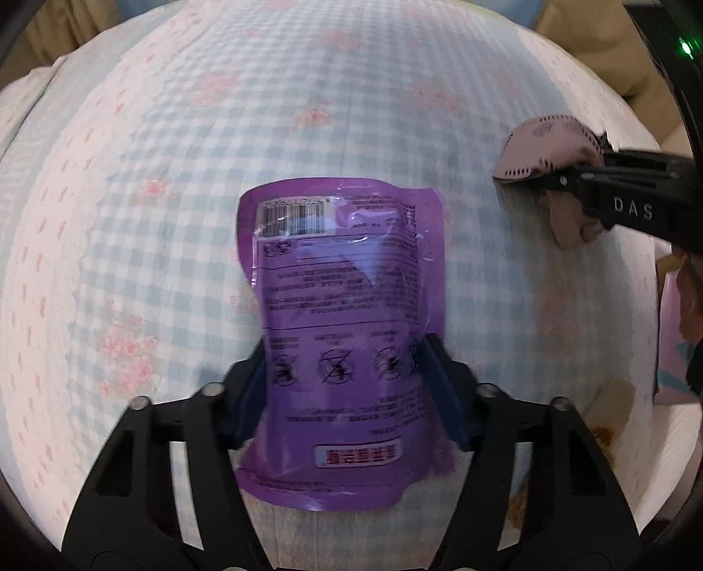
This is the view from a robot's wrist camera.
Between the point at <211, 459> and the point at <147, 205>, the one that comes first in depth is the point at <211, 459>.
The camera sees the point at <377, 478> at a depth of 0.083 m.
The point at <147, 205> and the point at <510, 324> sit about 0.216 m from each other.
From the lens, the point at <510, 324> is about 0.128 m away.
